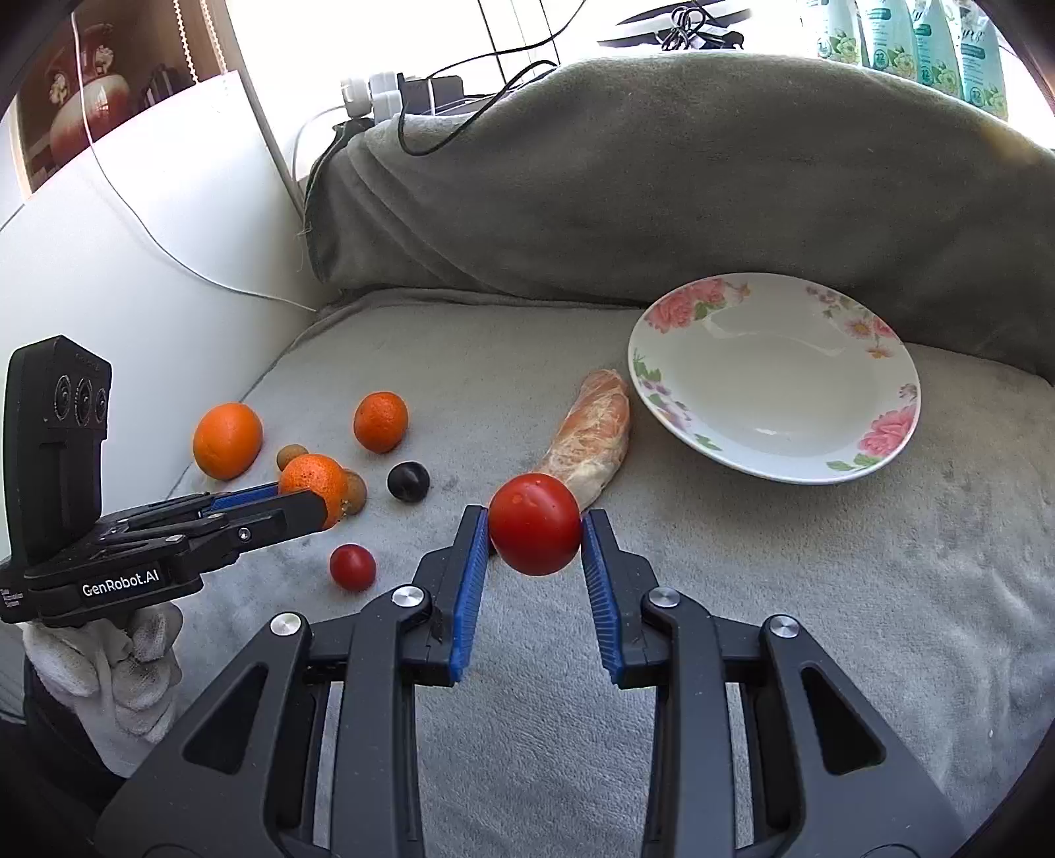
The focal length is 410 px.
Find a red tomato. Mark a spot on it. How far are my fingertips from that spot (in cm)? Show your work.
Where the fingertips would meet: at (534, 529), depth ≈ 12.9 cm
Red tomato: at (535, 509), depth ≈ 11.4 cm
Forward = object depth − fingertip depth = 11.4 − 12.9 = -1.5 cm
Right of the fingertips ≈ 0.0 cm
Down from the fingertips ≈ -1.0 cm
Total distance = √(forward² + right² + down²) = √((-1.5)² + 0.0² + (-1.0)²) = 1.8 cm
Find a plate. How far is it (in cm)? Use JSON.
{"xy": [772, 396], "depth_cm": 20.4}
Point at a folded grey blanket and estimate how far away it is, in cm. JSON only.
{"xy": [660, 179], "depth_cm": 21.6}
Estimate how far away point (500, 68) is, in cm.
73.2
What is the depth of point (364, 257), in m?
0.402
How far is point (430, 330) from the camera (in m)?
0.366
